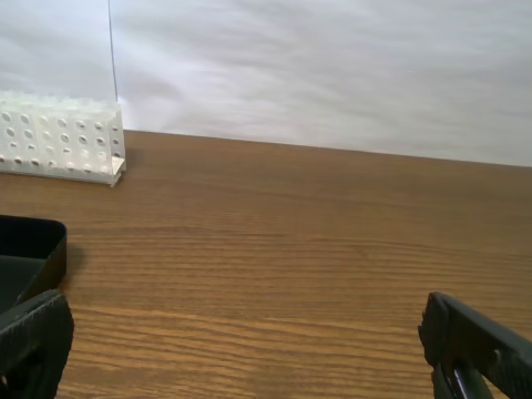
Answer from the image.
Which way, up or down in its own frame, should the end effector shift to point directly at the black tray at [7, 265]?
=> down
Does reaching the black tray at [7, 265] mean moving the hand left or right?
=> left
